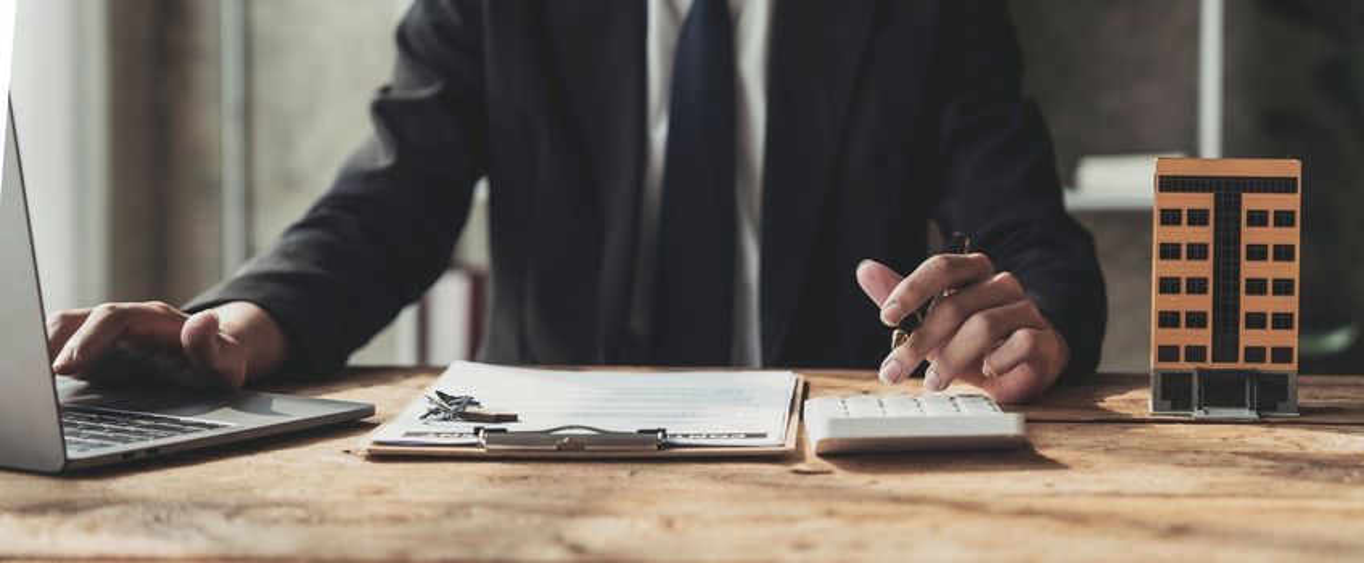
Prompt: How far is the printed document from me, looking through this camera?
(a) 1758 mm
(b) 1179 mm
Response: (b)

Prompt: how far between pixel 592,452 and the printed document at 608,404
(a) 252 mm
(b) 71 mm
(c) 134 mm
Response: (c)

Prompt: What's the camera's distance to the clipboard?
(a) 1047 mm
(b) 684 mm
Response: (a)

Prompt: Give the depth of the metal clipboard clip relative to the camera.
(a) 2186 mm
(b) 501 mm
(c) 1046 mm
Response: (c)

